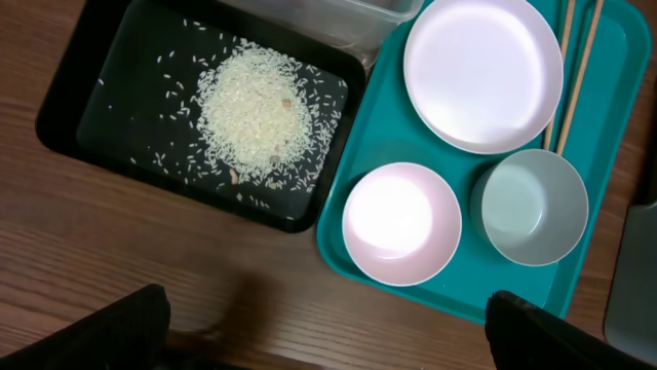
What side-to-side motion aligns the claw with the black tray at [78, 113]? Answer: left: 24.9 centimeters
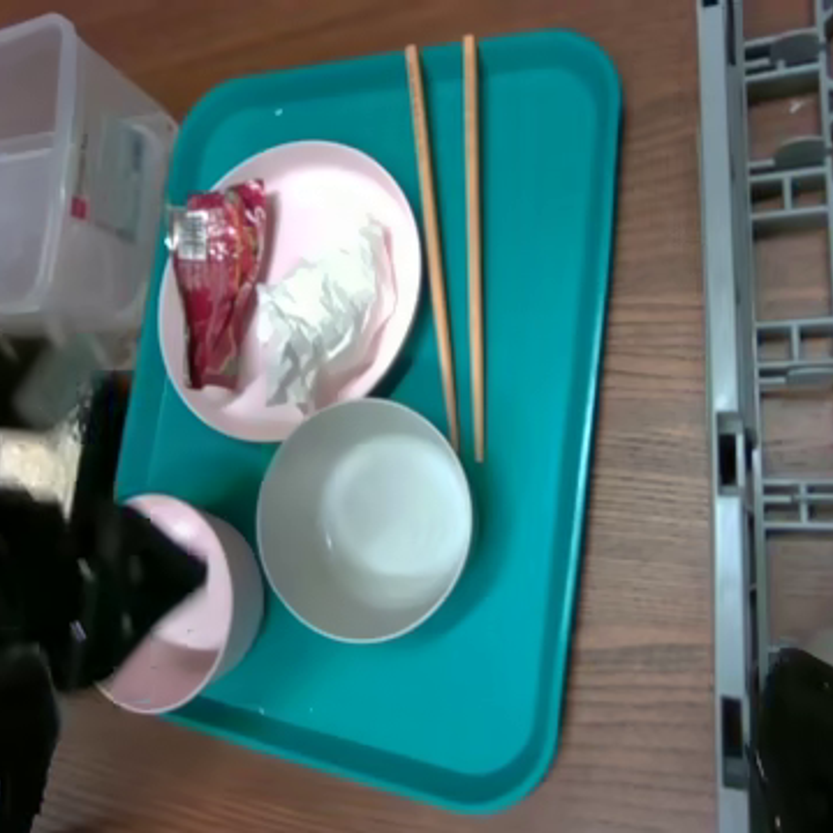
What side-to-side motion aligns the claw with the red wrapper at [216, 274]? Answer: left: 11.9 centimeters
